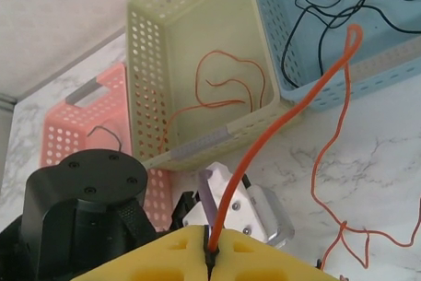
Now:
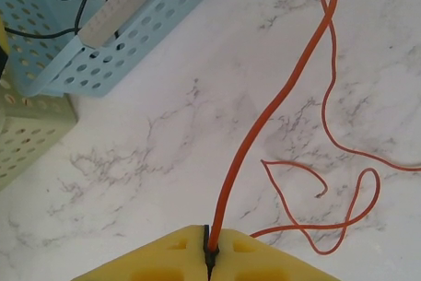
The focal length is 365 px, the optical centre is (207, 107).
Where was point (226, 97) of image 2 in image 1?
out of view
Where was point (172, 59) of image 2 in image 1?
[413, 95]
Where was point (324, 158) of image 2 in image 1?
out of view
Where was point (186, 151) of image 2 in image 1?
[409, 174]
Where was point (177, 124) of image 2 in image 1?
[405, 150]
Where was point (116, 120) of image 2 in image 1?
[343, 131]
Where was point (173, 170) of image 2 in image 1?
[392, 187]
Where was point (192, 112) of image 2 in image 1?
out of view
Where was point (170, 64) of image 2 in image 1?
[410, 99]
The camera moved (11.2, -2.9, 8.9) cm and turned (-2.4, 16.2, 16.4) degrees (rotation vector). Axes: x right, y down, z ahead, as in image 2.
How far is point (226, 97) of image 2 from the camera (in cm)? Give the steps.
Match in image 1: out of view, so can't triangulate
Depth by eye ≈ 27.9 cm
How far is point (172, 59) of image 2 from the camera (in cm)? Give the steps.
Match in image 1: (413, 95)
Lens distortion: small
With the camera's turn undone = (413, 95) rotated by (2.4, -16.2, -16.4) degrees = (282, 44)
Parallax in x = 282 - 172 = 110 px
Pixels from centre = 282 - 207 = 75 px
Depth = (focal length * move right - pixels from centre * move ahead) / parallax = (365 * 11.2 - 75 * 8.9) / 110 = (4088 - 667.5) / 110 = 3420.5 / 110 = 31.1 cm
